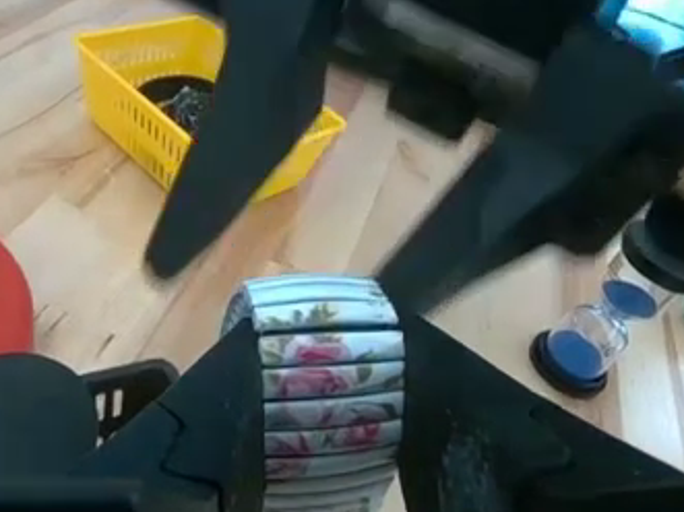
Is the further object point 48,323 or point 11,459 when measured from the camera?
point 48,323

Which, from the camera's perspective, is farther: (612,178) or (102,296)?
(102,296)

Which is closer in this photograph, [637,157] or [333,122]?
[637,157]

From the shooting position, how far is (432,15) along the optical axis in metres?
0.15

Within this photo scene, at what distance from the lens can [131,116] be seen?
15.61 inches

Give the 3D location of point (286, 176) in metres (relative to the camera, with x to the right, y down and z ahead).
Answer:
(-0.037, -0.052, 0.430)

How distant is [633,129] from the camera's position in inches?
4.66

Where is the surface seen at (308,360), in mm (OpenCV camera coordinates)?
(-5, 14, 89)

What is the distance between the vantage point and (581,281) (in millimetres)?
493

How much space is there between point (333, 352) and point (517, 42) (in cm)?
8.9

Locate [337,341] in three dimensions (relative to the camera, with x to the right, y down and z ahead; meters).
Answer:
(-0.001, 0.011, 0.091)

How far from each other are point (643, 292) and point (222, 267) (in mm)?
226

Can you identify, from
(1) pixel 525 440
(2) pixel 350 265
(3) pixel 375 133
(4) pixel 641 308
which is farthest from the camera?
(3) pixel 375 133

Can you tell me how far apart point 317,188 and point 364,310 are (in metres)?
0.38

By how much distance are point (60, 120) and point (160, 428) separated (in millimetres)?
415

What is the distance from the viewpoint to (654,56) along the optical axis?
0.386ft

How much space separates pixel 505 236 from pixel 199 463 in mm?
80

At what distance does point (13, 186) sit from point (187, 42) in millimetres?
175

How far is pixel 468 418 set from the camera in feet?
0.24

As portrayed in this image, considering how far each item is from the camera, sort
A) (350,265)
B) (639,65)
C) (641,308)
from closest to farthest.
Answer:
(639,65)
(641,308)
(350,265)

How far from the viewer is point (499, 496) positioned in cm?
6.7

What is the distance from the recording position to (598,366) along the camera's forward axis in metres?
0.41

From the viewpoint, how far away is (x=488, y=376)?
84mm
